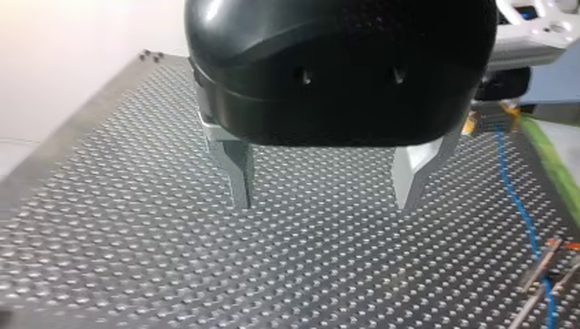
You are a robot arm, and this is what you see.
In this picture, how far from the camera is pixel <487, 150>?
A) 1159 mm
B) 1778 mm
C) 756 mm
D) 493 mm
C
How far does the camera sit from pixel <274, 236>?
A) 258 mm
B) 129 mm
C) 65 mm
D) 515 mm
D
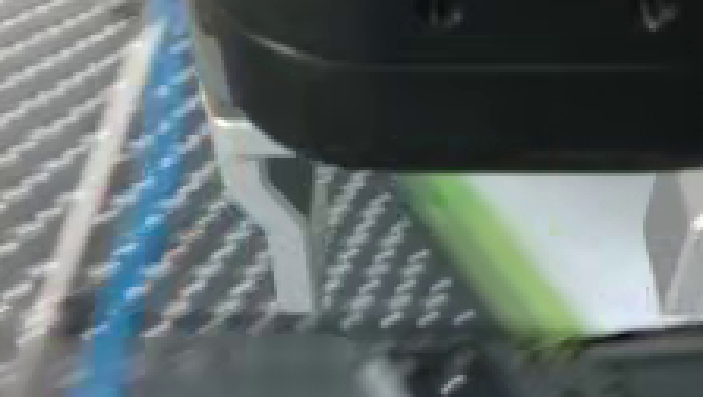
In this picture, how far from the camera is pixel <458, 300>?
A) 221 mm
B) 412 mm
B
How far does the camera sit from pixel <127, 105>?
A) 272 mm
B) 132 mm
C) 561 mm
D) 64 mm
A
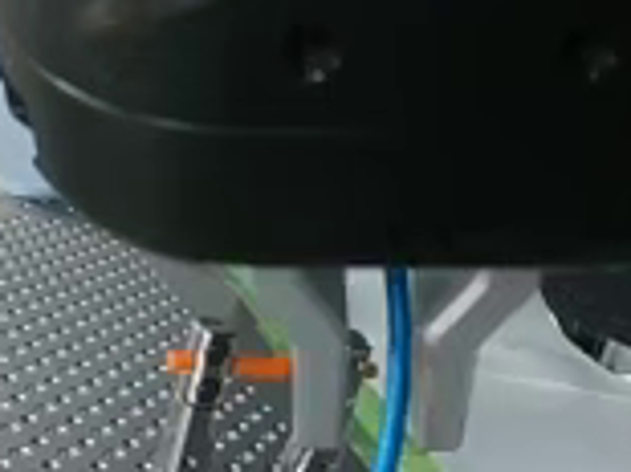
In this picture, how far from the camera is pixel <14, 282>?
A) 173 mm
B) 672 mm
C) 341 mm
B
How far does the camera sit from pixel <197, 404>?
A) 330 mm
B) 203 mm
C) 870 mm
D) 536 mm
B
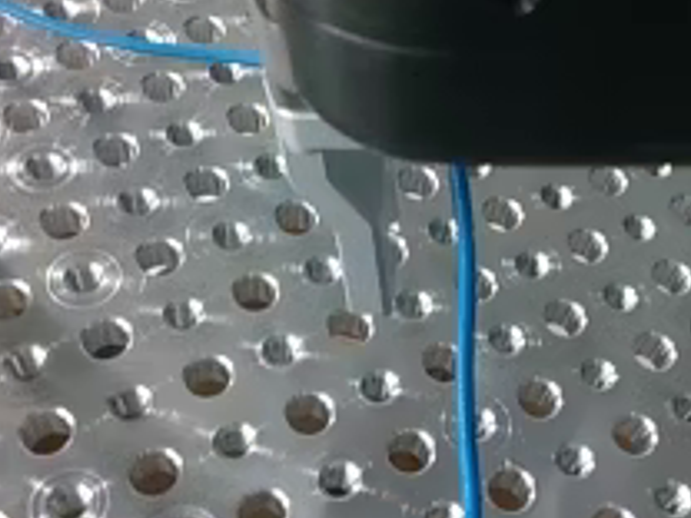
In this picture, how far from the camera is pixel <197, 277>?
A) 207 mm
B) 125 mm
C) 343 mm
A
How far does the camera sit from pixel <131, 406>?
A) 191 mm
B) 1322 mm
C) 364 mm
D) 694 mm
A
